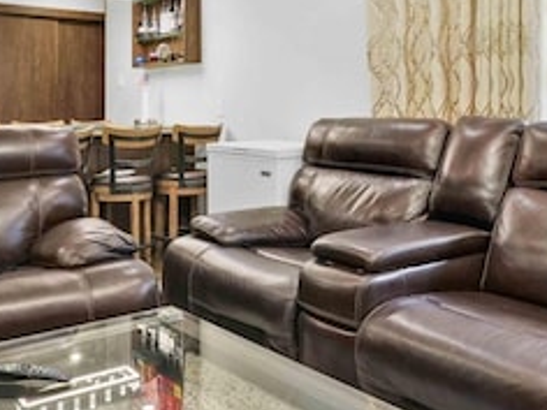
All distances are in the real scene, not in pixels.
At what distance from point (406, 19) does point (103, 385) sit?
8.53 ft

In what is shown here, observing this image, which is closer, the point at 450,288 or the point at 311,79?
the point at 450,288

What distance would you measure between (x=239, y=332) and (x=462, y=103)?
1.65 m

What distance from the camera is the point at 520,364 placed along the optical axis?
1.71m

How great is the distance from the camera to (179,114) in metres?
5.87

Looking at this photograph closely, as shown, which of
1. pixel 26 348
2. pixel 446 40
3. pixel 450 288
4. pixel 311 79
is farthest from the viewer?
pixel 311 79

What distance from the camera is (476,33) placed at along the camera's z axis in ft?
10.8

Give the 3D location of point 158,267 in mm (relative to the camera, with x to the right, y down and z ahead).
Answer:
(-763, 389, 4466)

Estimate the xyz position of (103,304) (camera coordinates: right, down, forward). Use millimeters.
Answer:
(-596, 333, 2366)

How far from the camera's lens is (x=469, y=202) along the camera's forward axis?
2.58m

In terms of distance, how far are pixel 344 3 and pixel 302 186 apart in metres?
1.52

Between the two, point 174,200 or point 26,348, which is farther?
point 174,200

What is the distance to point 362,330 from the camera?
2110 mm

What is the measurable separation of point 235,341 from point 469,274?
3.02 ft

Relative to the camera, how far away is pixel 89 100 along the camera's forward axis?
7.37 m

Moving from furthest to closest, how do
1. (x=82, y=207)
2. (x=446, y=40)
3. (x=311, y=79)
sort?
1. (x=311, y=79)
2. (x=446, y=40)
3. (x=82, y=207)

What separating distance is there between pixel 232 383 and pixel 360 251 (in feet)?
2.06

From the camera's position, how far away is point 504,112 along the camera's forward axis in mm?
3219

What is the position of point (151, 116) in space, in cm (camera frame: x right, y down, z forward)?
(-117, -86, 626)

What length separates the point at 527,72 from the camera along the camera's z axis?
313cm

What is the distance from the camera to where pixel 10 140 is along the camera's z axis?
109 inches

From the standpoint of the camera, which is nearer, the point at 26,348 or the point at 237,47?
the point at 26,348

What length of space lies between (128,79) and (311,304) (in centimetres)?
490
